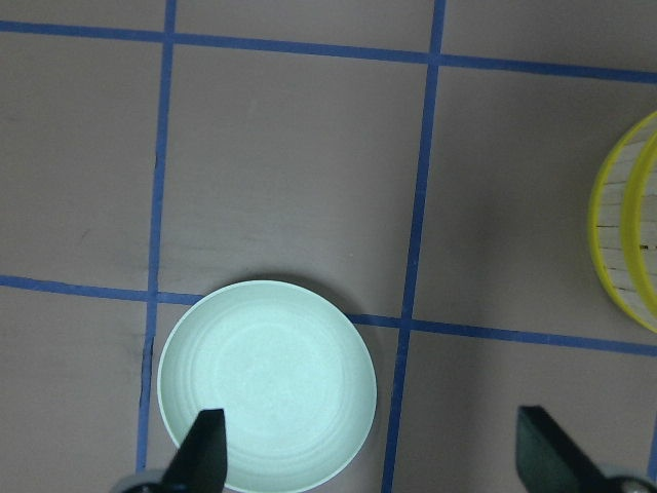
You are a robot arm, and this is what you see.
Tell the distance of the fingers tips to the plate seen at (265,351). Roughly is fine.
31 cm in a straight line.
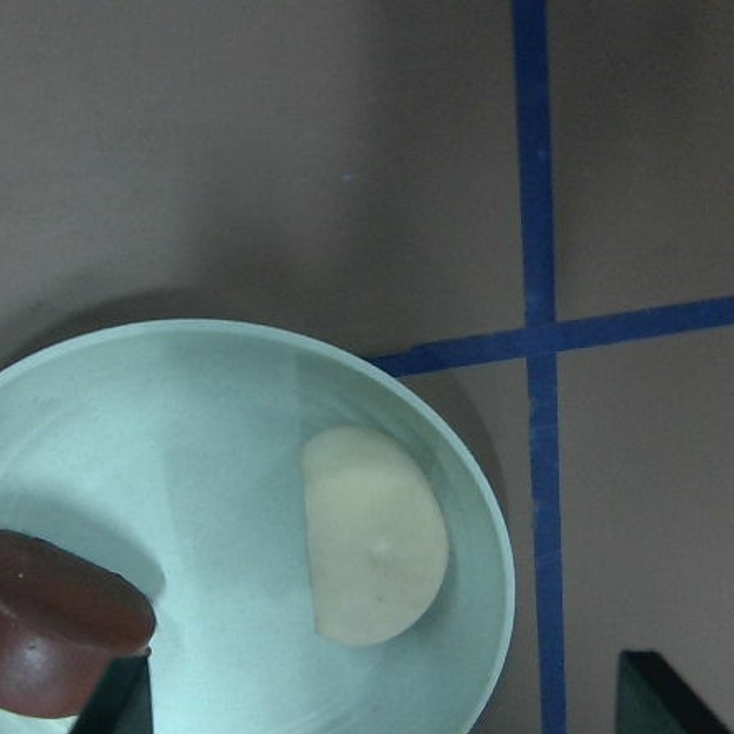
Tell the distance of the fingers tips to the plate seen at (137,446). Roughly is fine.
12 cm in a straight line.
